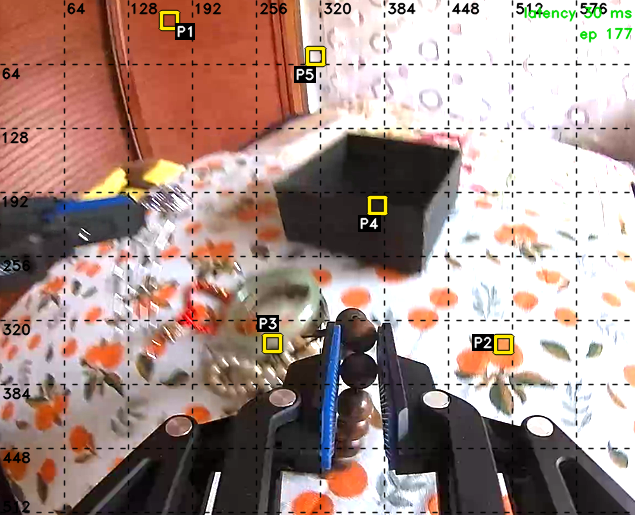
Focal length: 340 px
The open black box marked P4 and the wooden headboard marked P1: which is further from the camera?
The wooden headboard

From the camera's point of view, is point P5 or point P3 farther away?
Point P5

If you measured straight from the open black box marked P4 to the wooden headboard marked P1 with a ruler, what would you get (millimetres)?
About 984 millimetres

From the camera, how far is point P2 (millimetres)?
About 186 millimetres

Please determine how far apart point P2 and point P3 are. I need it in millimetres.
About 146 millimetres

